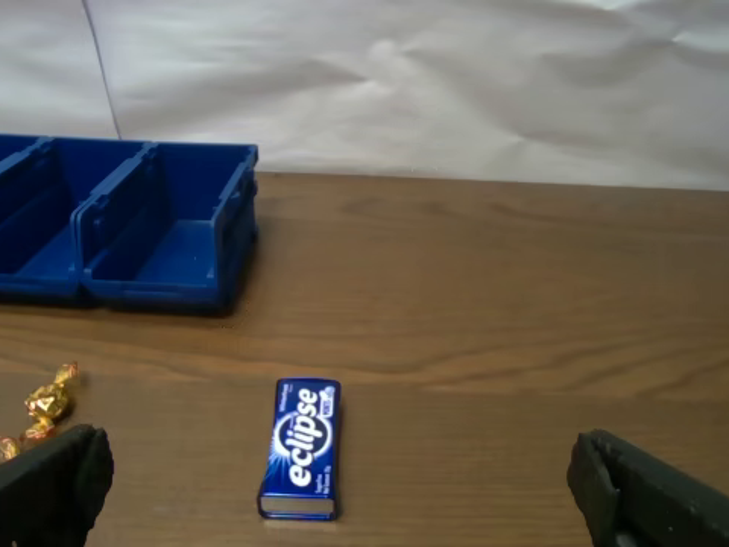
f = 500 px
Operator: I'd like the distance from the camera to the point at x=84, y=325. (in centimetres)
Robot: 35.8 cm.
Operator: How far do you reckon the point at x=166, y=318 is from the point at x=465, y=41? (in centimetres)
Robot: 40.1 cm.
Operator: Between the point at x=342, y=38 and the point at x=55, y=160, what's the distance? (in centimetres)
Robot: 30.5 cm.
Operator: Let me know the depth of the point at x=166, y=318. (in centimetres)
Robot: 37.1 cm.
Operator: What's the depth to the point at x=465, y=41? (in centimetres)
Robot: 51.8 cm.
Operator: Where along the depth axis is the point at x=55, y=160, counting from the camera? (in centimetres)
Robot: 44.7 cm.
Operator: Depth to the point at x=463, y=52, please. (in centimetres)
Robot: 52.4 cm.
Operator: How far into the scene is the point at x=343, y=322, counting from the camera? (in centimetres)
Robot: 37.9 cm.
